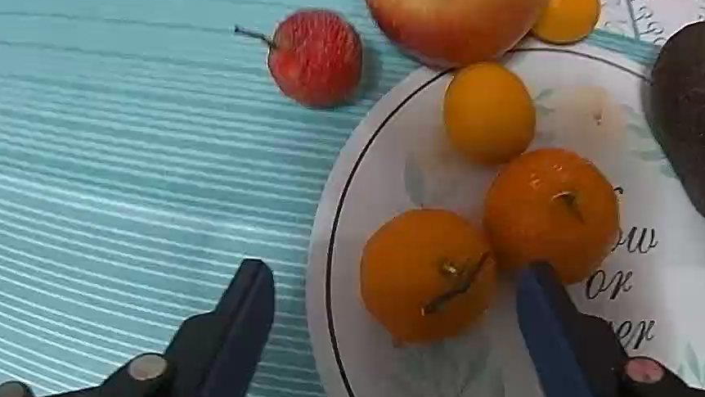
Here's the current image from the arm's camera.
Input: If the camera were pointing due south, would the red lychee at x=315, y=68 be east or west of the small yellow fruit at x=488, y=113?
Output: East.
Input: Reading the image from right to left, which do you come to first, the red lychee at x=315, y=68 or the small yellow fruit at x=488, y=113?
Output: The small yellow fruit.
